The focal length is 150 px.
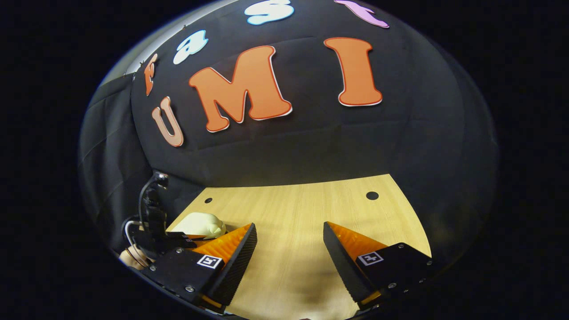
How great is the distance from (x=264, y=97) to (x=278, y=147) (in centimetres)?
22.3

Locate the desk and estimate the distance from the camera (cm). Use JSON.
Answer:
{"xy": [293, 213], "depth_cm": 52.3}

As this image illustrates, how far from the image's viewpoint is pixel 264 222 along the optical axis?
50.6 cm

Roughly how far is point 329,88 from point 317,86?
0.039 metres

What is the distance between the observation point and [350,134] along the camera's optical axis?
464 millimetres

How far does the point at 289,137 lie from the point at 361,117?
10.69 inches

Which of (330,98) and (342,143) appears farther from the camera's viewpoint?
(342,143)

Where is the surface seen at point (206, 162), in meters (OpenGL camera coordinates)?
(-0.394, 0.012, -0.637)

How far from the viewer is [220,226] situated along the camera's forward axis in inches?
15.22

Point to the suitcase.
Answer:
(200, 224)

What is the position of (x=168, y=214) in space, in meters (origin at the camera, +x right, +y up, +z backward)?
(-0.950, -0.471, -0.800)

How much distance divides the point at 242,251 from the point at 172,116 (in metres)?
0.703

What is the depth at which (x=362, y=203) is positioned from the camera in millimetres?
468

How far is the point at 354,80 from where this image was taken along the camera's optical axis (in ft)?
1.103

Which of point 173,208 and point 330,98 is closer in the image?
point 330,98

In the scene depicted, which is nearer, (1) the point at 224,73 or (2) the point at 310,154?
(1) the point at 224,73

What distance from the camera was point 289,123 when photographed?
47.0cm

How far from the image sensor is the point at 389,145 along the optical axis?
18.13 inches

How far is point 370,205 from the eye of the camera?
448 mm
